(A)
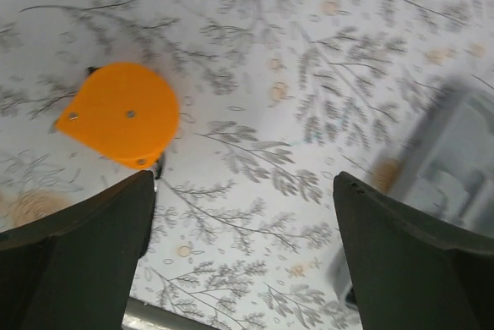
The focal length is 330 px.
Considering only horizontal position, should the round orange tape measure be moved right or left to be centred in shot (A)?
right
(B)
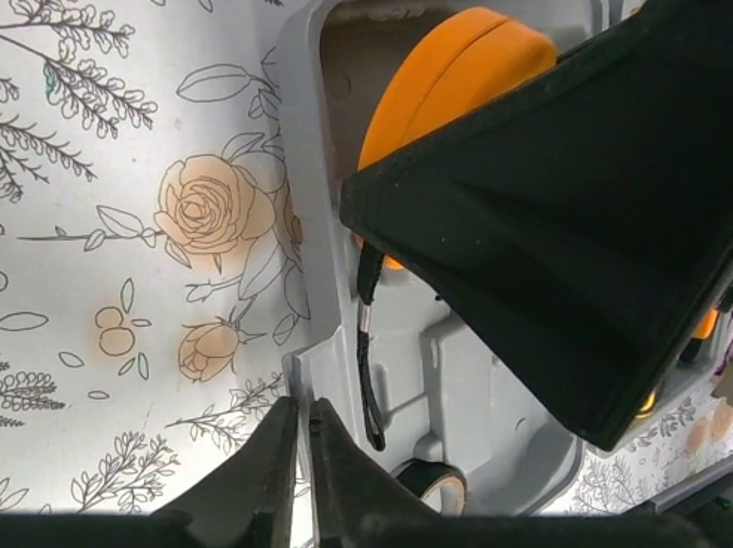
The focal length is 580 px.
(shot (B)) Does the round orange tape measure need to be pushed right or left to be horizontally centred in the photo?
left
